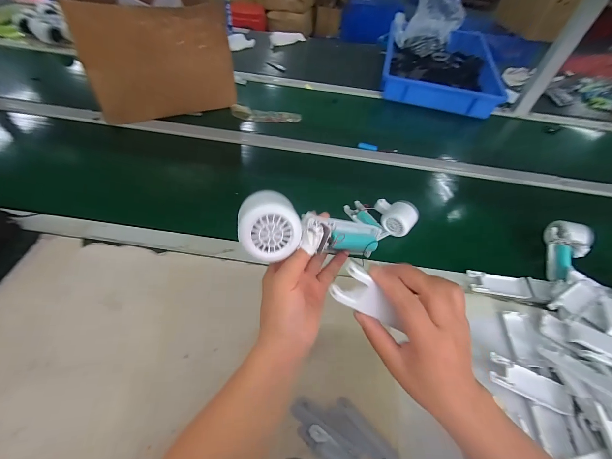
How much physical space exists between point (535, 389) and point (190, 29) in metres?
0.93

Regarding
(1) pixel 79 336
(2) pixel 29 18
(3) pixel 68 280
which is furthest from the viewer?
(2) pixel 29 18

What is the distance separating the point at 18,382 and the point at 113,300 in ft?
0.45

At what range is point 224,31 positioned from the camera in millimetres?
683

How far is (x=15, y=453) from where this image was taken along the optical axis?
0.33 m

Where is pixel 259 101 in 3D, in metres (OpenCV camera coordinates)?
(-0.156, -0.426, 0.941)

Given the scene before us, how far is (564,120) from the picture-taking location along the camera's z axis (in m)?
0.96

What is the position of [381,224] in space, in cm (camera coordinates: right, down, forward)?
(15.4, -1.0, 58.0)

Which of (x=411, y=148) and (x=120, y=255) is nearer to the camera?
(x=120, y=255)

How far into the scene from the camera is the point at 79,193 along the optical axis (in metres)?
0.78

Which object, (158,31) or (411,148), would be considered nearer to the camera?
(158,31)

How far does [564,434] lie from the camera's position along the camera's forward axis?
0.38 metres

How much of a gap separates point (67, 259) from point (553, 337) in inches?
32.01

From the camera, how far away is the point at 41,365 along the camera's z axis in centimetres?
38.2

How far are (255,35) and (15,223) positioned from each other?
3.404ft

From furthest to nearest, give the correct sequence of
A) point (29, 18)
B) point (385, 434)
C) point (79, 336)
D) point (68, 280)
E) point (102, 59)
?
point (29, 18), point (102, 59), point (68, 280), point (79, 336), point (385, 434)

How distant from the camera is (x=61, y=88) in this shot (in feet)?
3.65

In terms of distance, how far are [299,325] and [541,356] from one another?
16.22 inches

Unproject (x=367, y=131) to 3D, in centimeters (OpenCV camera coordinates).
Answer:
(22.2, -35.4, 102.6)

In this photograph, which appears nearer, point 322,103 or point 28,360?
point 28,360

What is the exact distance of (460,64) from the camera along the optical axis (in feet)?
3.48

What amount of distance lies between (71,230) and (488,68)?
1.29 meters

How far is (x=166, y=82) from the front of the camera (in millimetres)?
704
